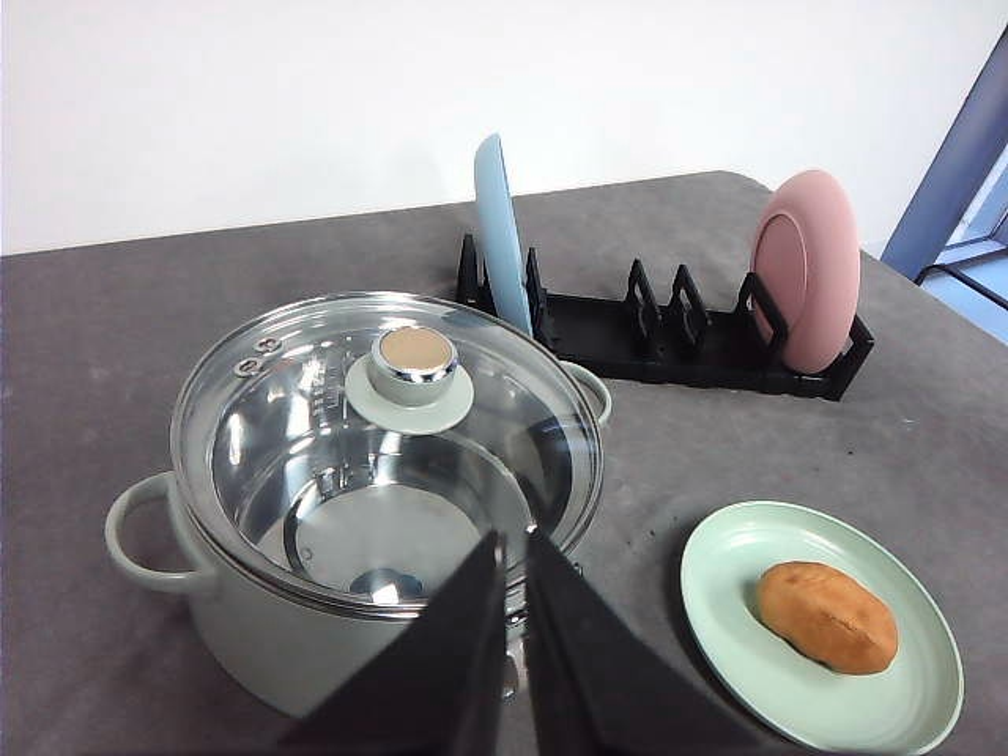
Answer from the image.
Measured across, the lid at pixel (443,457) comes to 24 cm.
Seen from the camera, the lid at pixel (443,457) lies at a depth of 53 cm.
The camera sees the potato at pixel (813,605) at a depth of 49 cm.
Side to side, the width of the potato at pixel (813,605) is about 6 cm.
